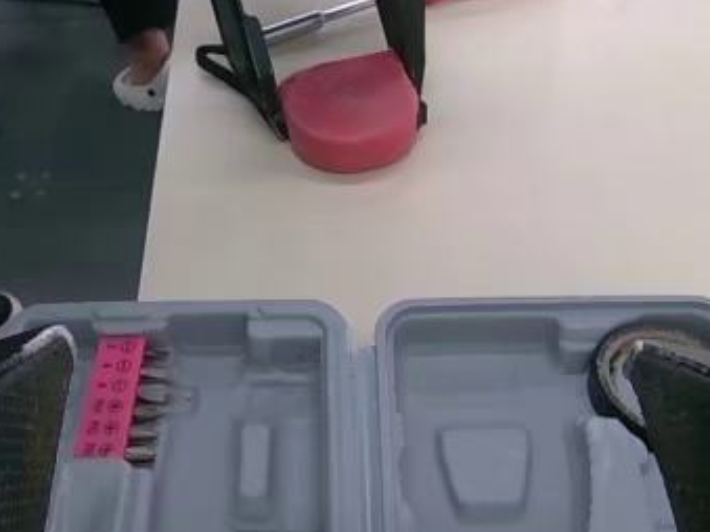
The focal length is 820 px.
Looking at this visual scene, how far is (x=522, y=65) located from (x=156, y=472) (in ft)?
0.86

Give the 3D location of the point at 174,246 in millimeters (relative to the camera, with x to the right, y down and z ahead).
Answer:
(-72, -8, 323)

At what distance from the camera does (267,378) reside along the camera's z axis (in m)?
0.27

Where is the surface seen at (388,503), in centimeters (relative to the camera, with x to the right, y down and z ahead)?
(0.9, 6.8, 23.4)

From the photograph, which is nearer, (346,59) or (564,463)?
(564,463)

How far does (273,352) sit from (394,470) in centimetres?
5.8

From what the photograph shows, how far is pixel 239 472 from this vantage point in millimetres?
253

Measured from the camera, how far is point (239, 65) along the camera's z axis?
0.35 m

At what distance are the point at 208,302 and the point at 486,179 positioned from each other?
13.9 cm

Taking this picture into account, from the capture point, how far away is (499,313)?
27.5 centimetres

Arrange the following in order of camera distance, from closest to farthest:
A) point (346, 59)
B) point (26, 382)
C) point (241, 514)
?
point (26, 382)
point (241, 514)
point (346, 59)

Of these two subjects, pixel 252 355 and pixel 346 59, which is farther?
pixel 346 59

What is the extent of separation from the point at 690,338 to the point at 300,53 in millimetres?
227

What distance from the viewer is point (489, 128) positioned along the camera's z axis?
0.37 metres

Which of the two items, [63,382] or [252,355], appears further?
[252,355]

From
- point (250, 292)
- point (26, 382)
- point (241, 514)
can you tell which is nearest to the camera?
point (26, 382)

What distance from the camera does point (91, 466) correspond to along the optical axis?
238 mm

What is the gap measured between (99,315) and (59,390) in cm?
18.3

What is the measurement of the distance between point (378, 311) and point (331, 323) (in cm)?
3.6

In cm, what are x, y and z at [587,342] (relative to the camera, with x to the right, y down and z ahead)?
(7.6, 2.5, 27.5)

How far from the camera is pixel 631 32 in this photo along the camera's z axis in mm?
417

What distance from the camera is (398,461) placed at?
24.7cm

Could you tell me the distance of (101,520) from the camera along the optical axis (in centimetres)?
22.9
